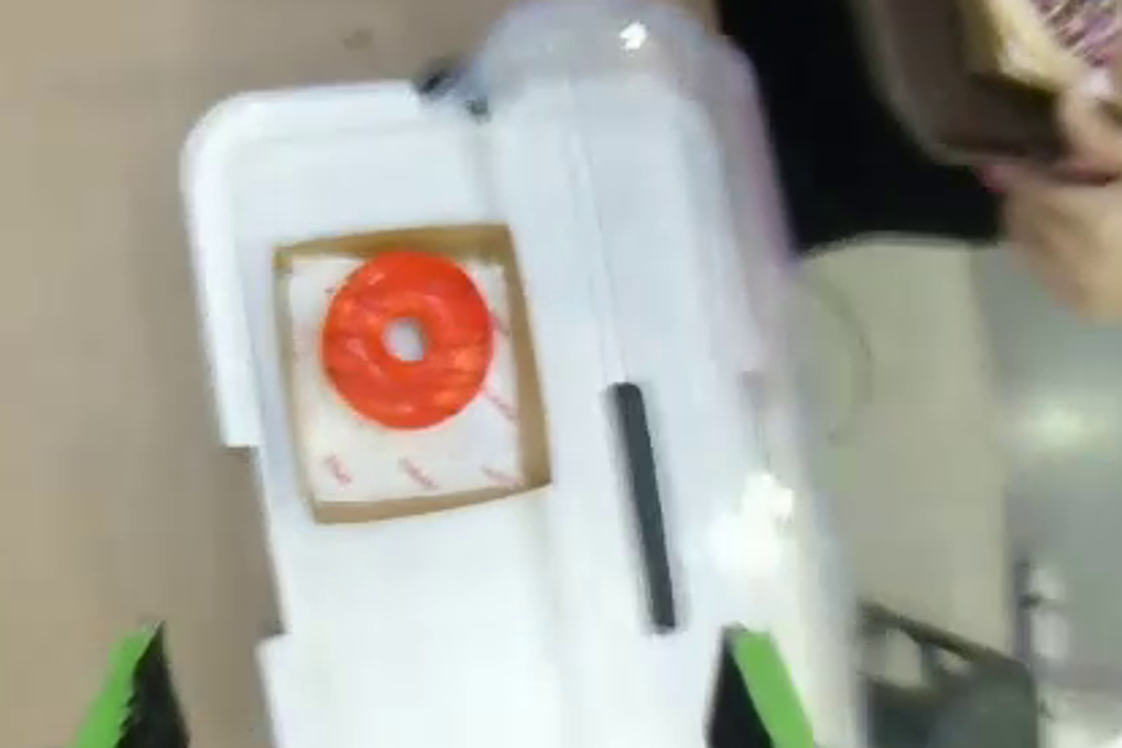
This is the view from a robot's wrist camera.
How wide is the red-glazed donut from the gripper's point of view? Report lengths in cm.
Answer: 8.5
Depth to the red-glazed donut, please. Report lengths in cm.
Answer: 49.3
